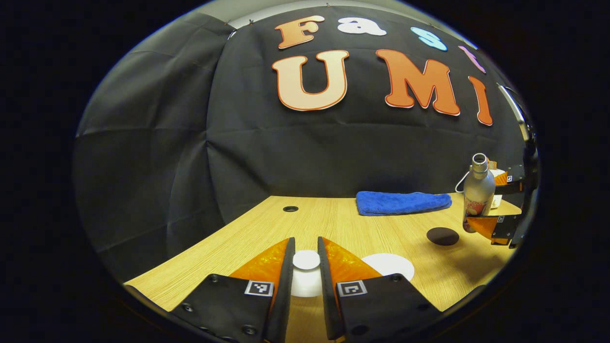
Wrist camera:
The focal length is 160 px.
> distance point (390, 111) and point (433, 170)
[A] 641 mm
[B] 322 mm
[B] 322 mm
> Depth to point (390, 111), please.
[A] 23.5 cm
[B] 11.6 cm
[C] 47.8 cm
[C] 47.8 cm
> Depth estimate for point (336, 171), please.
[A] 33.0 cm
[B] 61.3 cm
[B] 61.3 cm
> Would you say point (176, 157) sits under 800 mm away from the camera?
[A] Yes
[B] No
[A] Yes
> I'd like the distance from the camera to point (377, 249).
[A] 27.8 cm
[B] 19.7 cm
[A] 27.8 cm
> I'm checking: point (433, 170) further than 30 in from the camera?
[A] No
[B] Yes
[A] No
